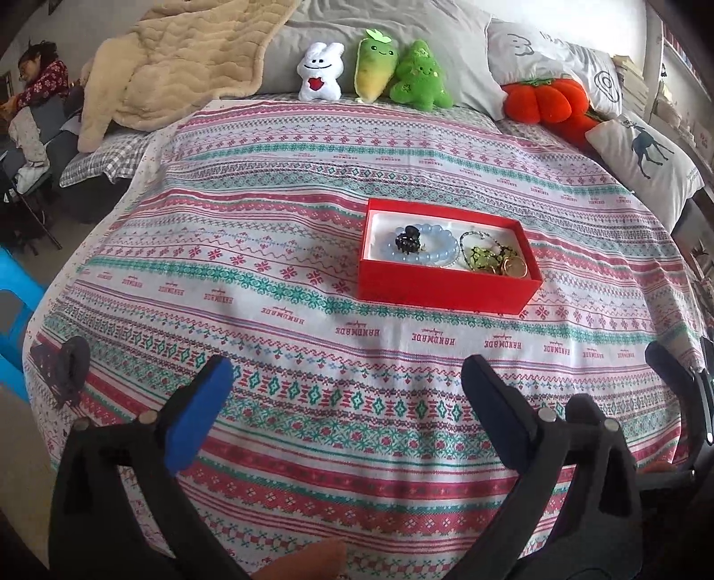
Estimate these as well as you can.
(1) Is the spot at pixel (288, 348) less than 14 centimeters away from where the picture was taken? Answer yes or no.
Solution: no
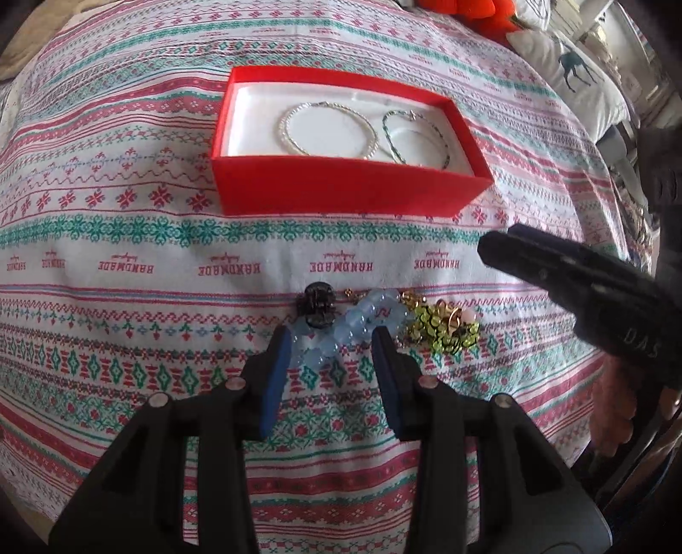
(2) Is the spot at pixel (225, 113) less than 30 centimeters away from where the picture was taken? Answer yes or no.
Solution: yes
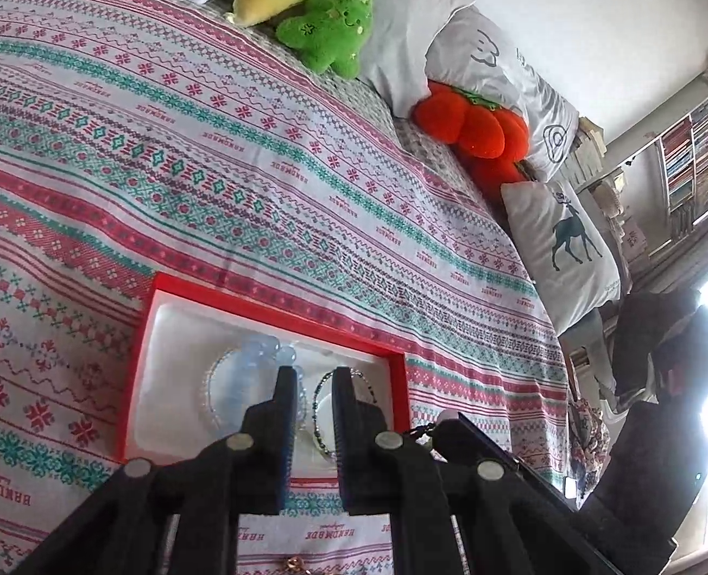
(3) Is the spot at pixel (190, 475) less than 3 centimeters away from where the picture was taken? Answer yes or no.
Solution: no
